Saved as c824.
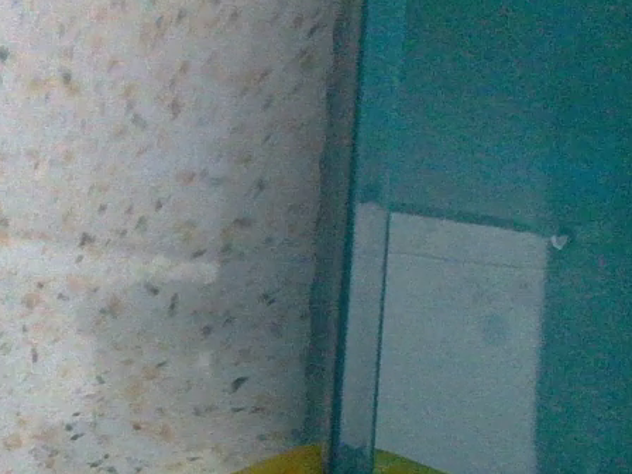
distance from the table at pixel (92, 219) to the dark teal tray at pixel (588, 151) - 13.3 cm.
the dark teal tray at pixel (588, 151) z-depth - 15.4 cm.
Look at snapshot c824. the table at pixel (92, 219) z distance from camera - 13.1 cm.
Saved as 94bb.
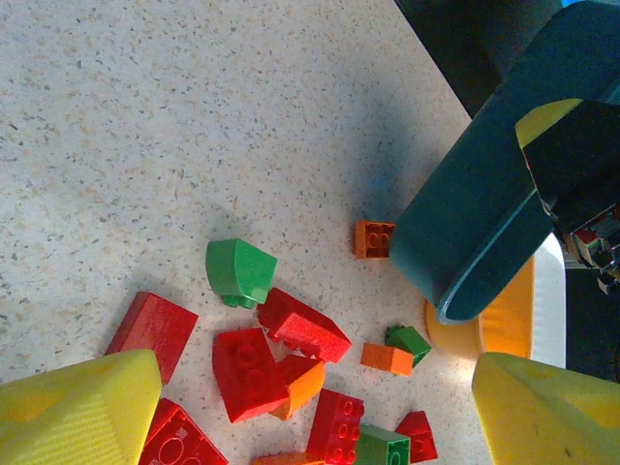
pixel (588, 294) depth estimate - 78.2 cm.
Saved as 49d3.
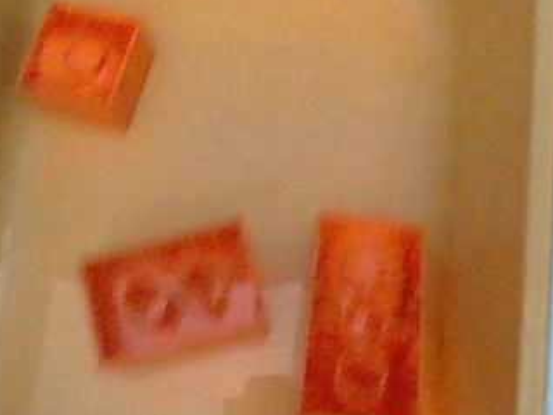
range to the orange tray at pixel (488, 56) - 19.3 cm.
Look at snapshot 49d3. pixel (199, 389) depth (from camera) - 19.8 cm.
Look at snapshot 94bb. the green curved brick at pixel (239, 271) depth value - 21.1 cm.
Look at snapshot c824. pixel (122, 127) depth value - 13.6 cm.
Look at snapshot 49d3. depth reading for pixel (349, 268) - 18.8 cm.
